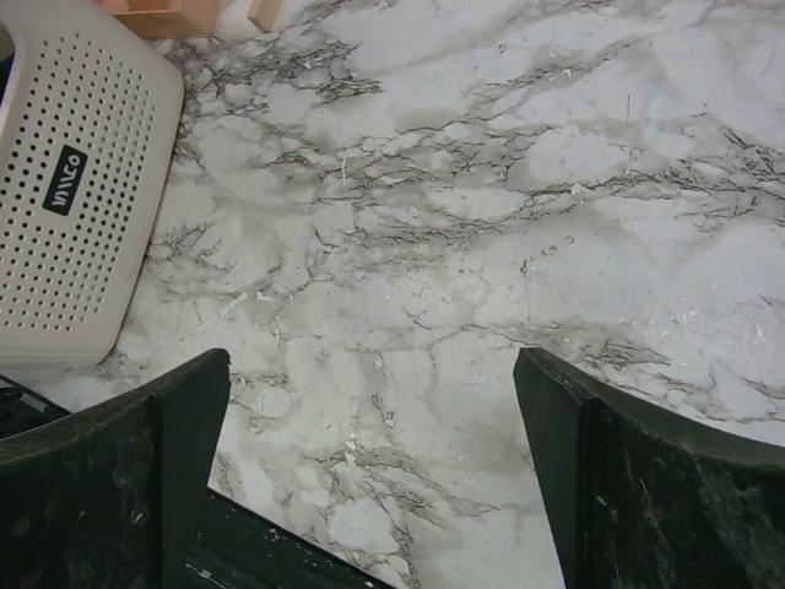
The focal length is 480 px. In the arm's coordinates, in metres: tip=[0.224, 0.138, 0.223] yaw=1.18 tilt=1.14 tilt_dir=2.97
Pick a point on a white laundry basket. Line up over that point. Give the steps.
White laundry basket: pixel (91, 107)
Spot straight below the gripper: (506, 379)
Error right in the picture: about -0.325 m
Error up in the picture: about 0.237 m
Picture right, in the arm's axes = (cos(yaw), sin(yaw)) = (cos(1.18), sin(1.18)) = (0.381, 0.925)
Picture up, in the arm's axes = (-sin(yaw), cos(yaw)) = (-0.925, 0.381)
Move = error right * picture right + error up * picture up = -0.325 * (0.381, 0.925) + 0.237 * (-0.925, 0.381) = (-0.343, -0.210) m
New position = tip + move = (0.224, 0.138) + (-0.343, -0.210) = (-0.119, -0.072) m
Distance to move = sqrt((-0.343)^2 + (-0.210)^2) = 0.402 m
Lined up to begin with (within 0.02 m)? 0.402 >= 0.02, so no
